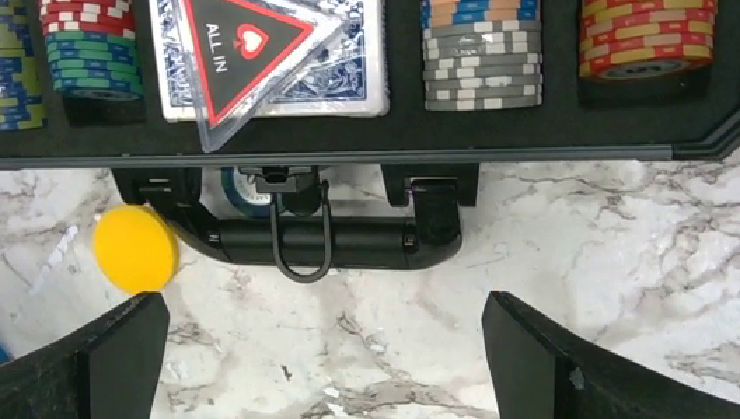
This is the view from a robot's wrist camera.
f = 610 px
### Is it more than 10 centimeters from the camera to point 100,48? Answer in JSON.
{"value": true}

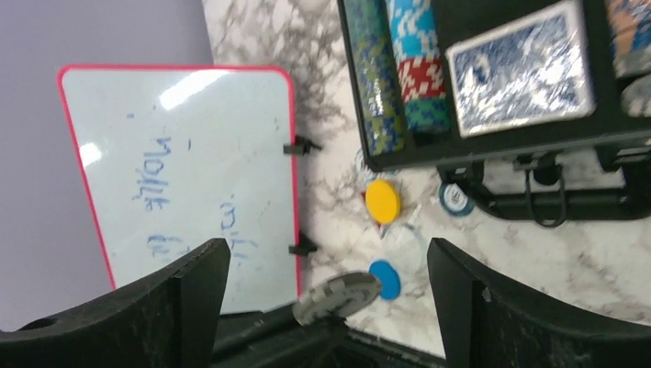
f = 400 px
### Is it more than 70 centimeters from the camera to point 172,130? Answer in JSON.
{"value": false}

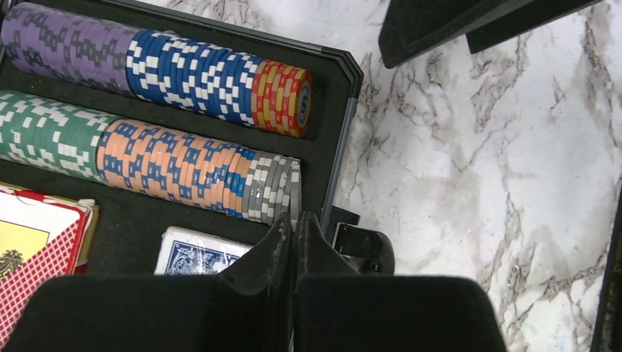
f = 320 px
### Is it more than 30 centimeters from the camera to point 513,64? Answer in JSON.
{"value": false}

